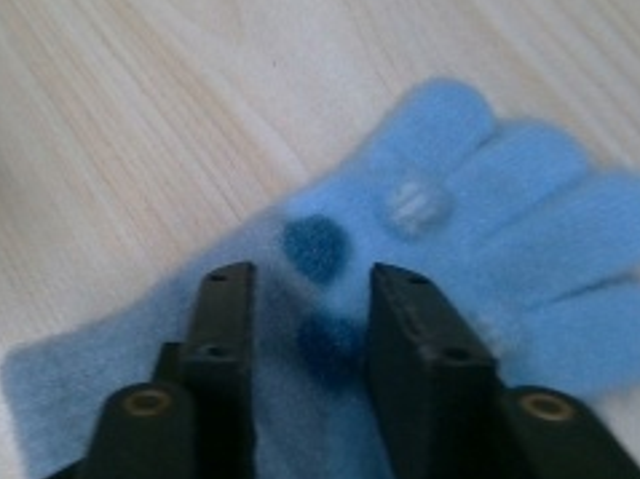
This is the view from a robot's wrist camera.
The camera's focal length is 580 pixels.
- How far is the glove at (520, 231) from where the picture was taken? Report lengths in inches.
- approximately 5.2 in
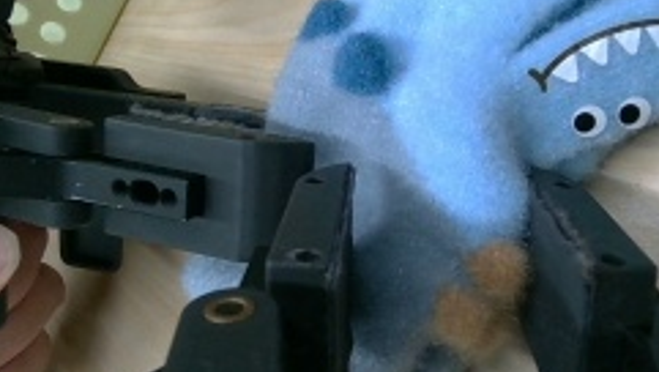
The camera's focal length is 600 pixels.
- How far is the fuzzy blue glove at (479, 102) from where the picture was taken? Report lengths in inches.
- approximately 4.1 in
